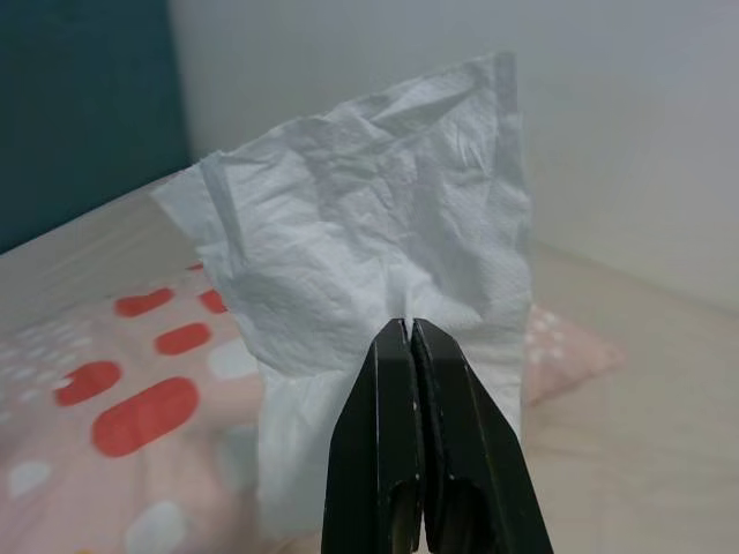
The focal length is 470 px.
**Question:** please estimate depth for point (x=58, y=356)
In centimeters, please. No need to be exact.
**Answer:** 42

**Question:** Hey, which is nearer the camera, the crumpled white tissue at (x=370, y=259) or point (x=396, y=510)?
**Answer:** point (x=396, y=510)

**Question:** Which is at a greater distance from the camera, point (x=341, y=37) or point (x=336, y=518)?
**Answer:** point (x=341, y=37)

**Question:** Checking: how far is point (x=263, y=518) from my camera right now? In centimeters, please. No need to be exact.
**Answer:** 12

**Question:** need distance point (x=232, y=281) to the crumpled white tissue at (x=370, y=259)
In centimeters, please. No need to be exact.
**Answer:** 4

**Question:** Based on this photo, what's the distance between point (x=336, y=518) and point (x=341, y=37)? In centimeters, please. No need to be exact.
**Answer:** 90

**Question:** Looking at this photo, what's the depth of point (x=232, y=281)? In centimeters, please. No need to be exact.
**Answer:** 13

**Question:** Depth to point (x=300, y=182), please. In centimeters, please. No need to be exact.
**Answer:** 13

